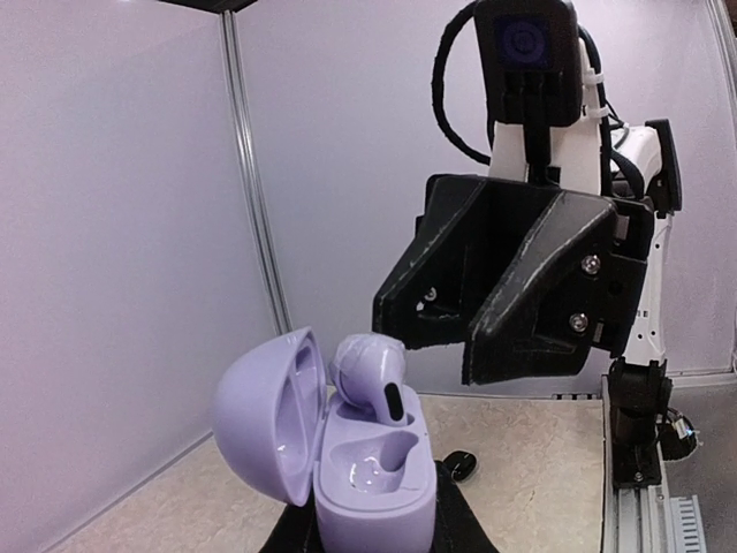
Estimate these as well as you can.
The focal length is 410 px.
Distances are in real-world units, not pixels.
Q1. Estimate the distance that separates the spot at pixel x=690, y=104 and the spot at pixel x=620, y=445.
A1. Approx. 56 cm

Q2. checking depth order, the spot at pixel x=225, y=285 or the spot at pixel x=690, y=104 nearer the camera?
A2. The spot at pixel x=690, y=104

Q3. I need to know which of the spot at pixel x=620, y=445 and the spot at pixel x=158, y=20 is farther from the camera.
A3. The spot at pixel x=158, y=20

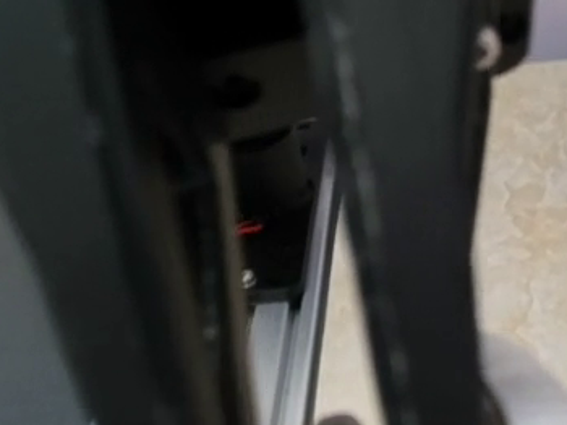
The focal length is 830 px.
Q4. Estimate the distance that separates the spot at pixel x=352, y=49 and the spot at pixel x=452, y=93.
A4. Approx. 1 cm

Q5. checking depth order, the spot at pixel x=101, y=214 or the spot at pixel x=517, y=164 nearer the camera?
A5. The spot at pixel x=101, y=214

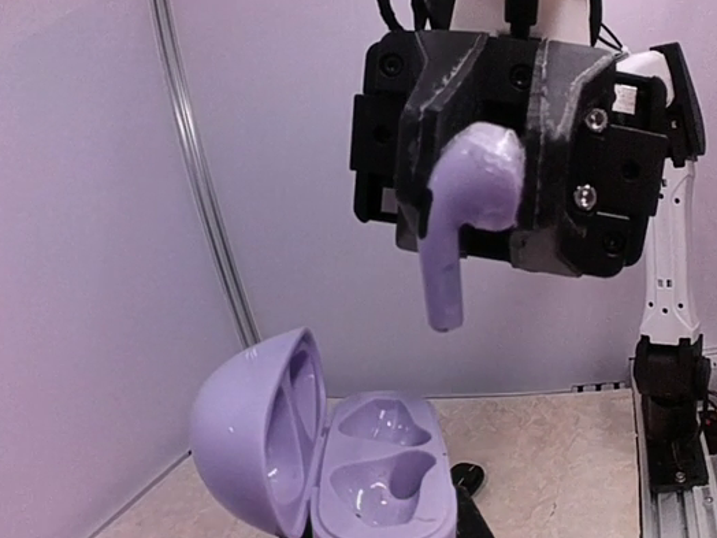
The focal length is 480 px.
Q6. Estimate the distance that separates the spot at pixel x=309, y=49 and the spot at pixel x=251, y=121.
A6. Approx. 18 cm

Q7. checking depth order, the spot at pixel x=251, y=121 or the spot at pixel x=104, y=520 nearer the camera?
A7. The spot at pixel x=104, y=520

